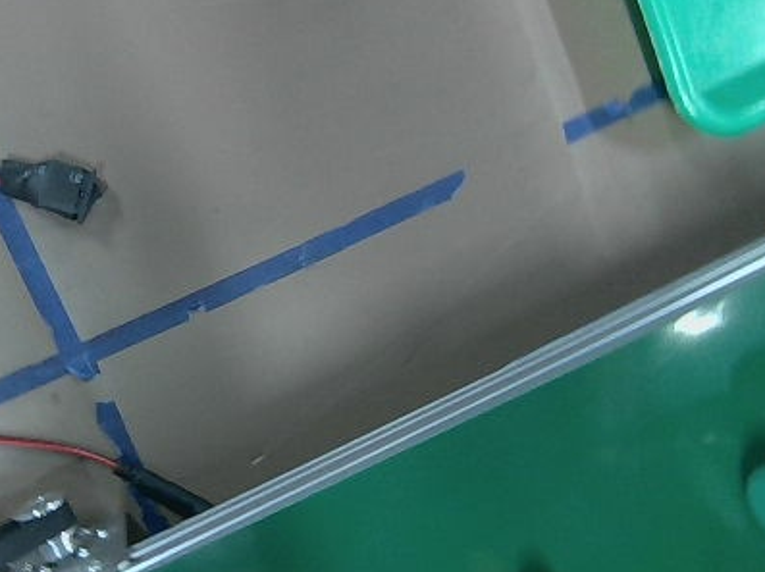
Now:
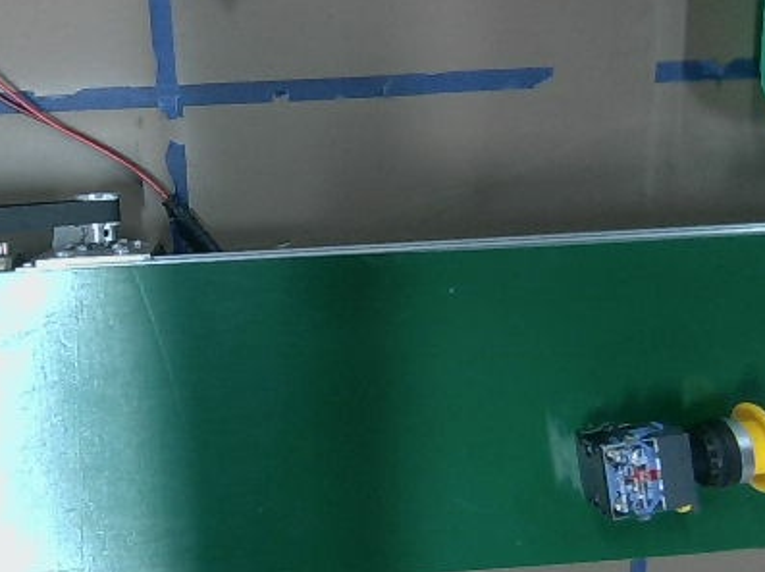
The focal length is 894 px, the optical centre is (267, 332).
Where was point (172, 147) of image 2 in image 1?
[101, 408]
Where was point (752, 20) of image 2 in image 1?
[637, 48]
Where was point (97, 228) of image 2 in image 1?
[54, 543]
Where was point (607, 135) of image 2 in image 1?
[544, 215]
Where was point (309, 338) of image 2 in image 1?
out of view
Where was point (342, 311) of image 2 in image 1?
[361, 534]
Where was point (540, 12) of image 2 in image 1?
[427, 121]
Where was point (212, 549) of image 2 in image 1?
out of view
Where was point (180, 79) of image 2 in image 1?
[82, 335]
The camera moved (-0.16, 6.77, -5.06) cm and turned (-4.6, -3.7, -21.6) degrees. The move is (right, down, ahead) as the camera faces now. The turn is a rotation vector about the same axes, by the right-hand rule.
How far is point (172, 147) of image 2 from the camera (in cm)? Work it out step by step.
Match in image 1: (101, 408)
Lens distortion: small
With the camera's turn undone = (101, 408) rotated by (4.6, 3.7, 21.6) degrees = (156, 282)
Parallax in y = 282 - 147 = 135 px
Pixels from centre = 282 - 332 = -50 px
Depth = (focal length · move down - pixels from centre · move ahead) / parallax = (894 · 6.77 - (-50) · (-5.06)) / 135 = (6052.38 - 253) / 135 = 5799.38 / 135 = 43.0 cm
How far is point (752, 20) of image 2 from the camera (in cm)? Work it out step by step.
Match in image 1: (637, 48)
Lens distortion: small
With the camera's turn undone = (637, 48) rotated by (4.6, 3.7, 21.6) degrees = (813, 136)
Parallax in y = 136 - 20 = 116 px
Pixels from centre = 136 - 332 = -196 px
Depth = (focal length · move down - pixels from centre · move ahead) / parallax = (894 · 6.77 - (-196) · (-5.06)) / 116 = (6052.38 - 991.76) / 116 = 5060.62 / 116 = 43.6 cm
